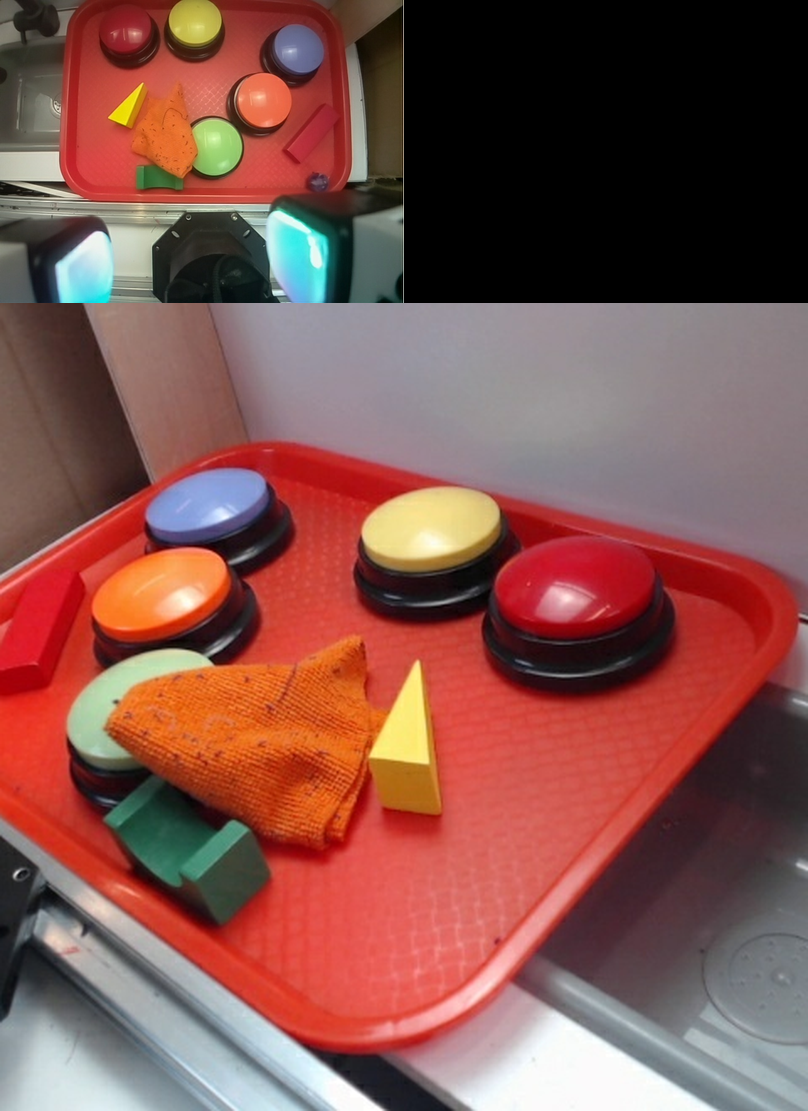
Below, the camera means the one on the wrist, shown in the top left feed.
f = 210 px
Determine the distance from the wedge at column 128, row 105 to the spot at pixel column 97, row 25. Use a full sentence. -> A string stretched from the wedge at column 128, row 105 to the spot at pixel column 97, row 25 would measure 14.6 centimeters.
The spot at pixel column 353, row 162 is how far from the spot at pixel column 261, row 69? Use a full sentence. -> A straight line from the spot at pixel column 261, row 69 to the spot at pixel column 353, row 162 would be 20.9 centimeters long.
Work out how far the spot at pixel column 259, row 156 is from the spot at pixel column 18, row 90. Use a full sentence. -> The Euclidean distance from the spot at pixel column 259, row 156 to the spot at pixel column 18, row 90 measures 37.8 centimeters.
